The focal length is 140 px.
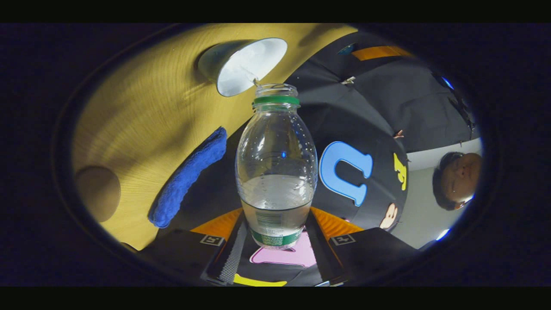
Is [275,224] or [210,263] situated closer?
[210,263]

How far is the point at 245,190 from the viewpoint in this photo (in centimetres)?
10.5

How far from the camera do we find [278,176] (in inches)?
3.76

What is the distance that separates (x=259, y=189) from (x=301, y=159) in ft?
0.122

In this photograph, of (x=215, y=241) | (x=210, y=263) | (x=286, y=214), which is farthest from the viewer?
(x=286, y=214)

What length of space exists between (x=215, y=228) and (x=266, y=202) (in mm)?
50

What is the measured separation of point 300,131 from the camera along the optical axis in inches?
3.75

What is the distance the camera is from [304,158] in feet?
0.315

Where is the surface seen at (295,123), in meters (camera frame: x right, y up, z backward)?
(0.017, 0.036, -0.094)

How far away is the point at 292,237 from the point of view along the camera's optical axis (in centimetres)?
12.2

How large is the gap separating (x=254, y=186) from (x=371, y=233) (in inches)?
3.75

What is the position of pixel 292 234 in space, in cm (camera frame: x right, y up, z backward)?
(2.0, -7.1, -12.1)

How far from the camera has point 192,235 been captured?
0.247ft

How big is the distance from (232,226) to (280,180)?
0.061 m

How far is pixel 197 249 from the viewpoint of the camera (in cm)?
6.1

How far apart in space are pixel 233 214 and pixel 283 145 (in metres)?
0.089

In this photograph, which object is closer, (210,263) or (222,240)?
(210,263)

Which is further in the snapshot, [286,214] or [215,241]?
[286,214]

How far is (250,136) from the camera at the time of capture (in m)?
0.096

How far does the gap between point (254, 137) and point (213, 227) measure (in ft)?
0.287

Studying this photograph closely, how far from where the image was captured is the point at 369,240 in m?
0.064

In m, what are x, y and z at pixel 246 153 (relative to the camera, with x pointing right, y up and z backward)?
(-0.018, 0.012, -0.097)

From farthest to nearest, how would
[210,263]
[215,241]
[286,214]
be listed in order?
[286,214] → [215,241] → [210,263]
